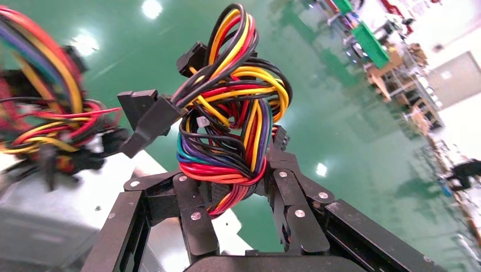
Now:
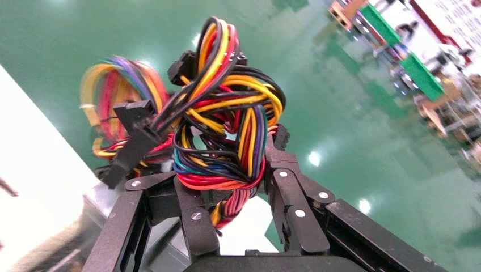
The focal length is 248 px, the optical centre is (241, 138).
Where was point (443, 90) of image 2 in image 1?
[389, 58]
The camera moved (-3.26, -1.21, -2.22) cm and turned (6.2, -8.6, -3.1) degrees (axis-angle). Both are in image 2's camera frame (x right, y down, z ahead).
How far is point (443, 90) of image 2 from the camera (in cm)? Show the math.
Match in image 1: (389, 58)
Lens distortion: small
Corrected for the turn = (389, 58) rotated by (-6.2, 8.6, 3.1) degrees = (443, 89)
Disparity in y = 89 - 90 = -1 px, too small to triangulate
Estimated depth ≈ 402.2 cm
